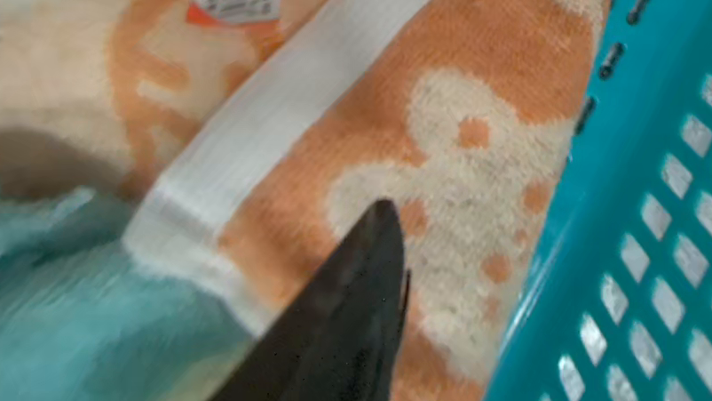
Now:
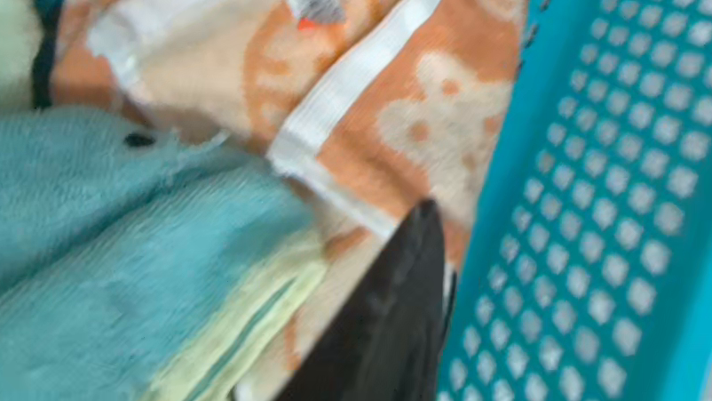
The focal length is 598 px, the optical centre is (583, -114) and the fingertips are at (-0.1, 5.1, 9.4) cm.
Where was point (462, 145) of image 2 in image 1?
[484, 239]
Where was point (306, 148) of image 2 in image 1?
[197, 230]
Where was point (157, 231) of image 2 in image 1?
out of view
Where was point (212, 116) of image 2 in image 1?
[65, 143]
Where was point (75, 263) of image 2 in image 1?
out of view
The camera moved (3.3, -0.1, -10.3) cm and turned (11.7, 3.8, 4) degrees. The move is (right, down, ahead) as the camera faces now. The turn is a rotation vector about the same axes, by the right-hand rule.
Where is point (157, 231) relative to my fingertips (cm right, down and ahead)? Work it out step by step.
In image 1: out of view, so can't triangulate
Estimated depth ≈ 16.6 cm
Right of the camera ≈ -11.9 cm
Down from the camera ≈ 9.0 cm
Offset = (right, down, depth) - fingertips = (-11.9, 9.0, 16.6) - (-0.1, 5.1, 9.4) = (-11.8, 3.9, 7.2) cm
Would closing now pinch that exact spot? no
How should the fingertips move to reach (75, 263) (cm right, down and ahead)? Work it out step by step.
In image 1: out of view, so can't triangulate
Estimated depth ≈ 15.7 cm
Right of the camera ≈ -13.4 cm
Down from the camera ≈ 9.3 cm
Offset = (right, down, depth) - fingertips = (-13.4, 9.3, 15.7) - (-0.1, 5.1, 9.4) = (-13.3, 4.2, 6.3) cm
Would closing now pinch that exact spot? no
